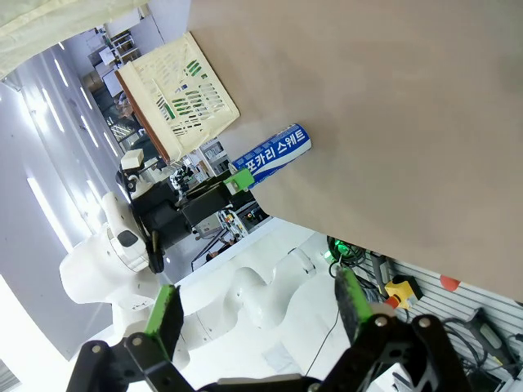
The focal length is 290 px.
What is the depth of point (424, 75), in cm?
21.5
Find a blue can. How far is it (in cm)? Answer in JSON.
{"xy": [288, 144], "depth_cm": 45.8}
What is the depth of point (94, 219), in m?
4.564
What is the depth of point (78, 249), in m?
0.398
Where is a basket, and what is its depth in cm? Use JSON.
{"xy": [178, 98], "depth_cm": 63.0}
